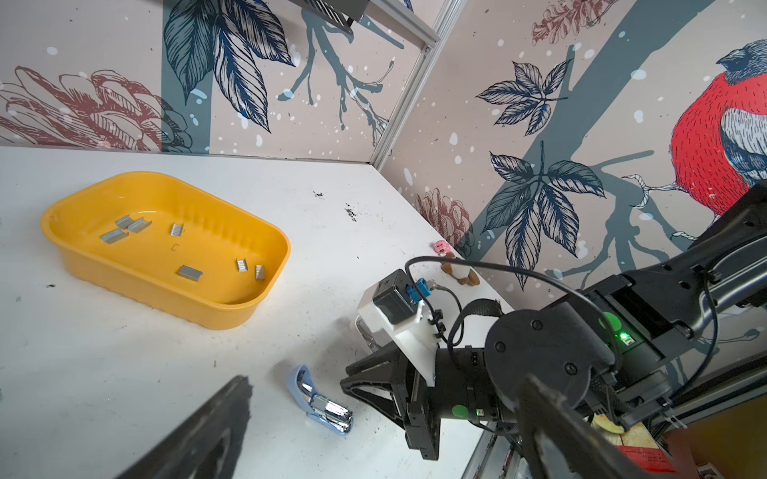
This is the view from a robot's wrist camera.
- Would a person facing the camera need to reach to their right to get the yellow tray at [245, 312]?
[A] no
[B] yes
- B
- If a grasp were aimed at the exact centre of this view, on which side of the gripper would the yellow tray at [245, 312] be, right or left?
[A] left
[B] right
- A
